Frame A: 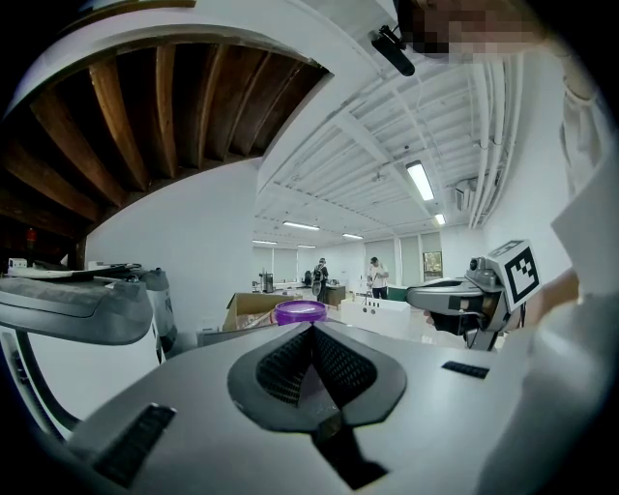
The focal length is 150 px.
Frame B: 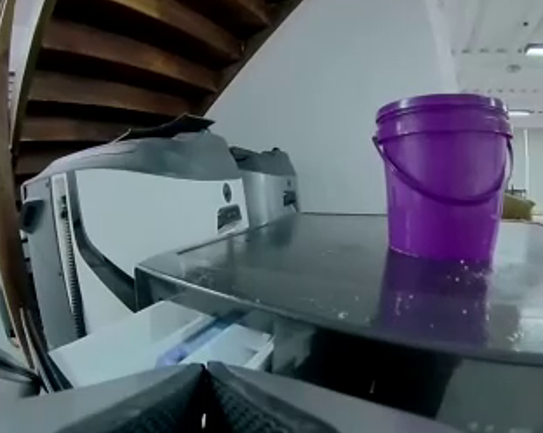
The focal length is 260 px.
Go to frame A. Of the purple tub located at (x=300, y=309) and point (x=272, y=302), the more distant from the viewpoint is point (x=272, y=302).
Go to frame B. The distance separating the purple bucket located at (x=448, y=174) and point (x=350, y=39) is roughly 1.54 m.
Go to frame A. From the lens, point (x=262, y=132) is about 1.31 m away.
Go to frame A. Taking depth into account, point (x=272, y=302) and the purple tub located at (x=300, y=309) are 0.88 m apart.
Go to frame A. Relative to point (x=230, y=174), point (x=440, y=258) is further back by 2.74 m.
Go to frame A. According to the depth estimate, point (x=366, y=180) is 2.31 m from the camera.
